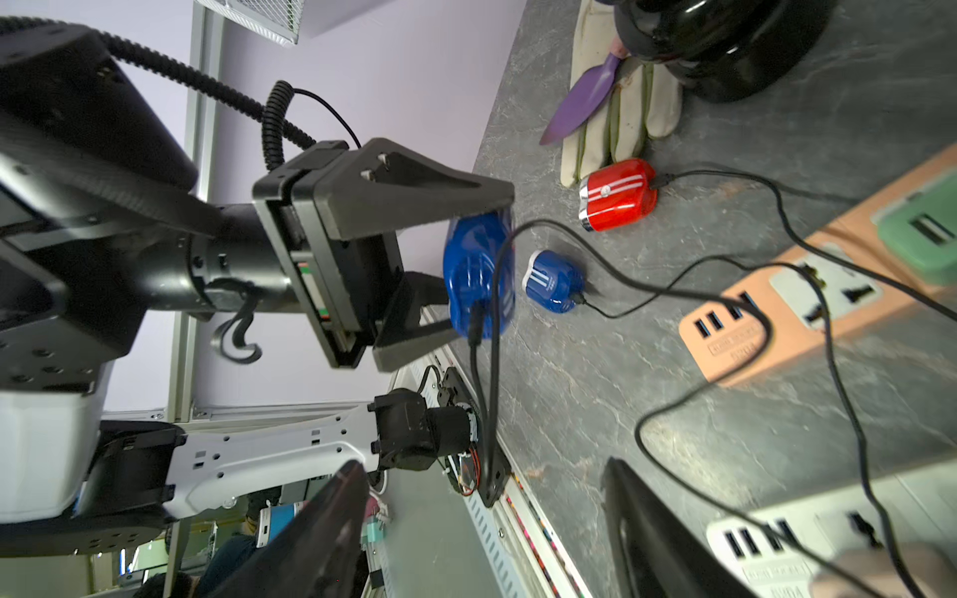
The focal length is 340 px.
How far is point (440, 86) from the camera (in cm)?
55.3
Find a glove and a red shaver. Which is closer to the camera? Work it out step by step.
Glove: at (621, 119), depth: about 33.1 cm
Red shaver: at (617, 202), depth: about 30.0 cm
Depths: 30.0 < 33.1
Closer: red shaver
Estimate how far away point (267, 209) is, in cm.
13.3
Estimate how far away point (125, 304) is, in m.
0.163
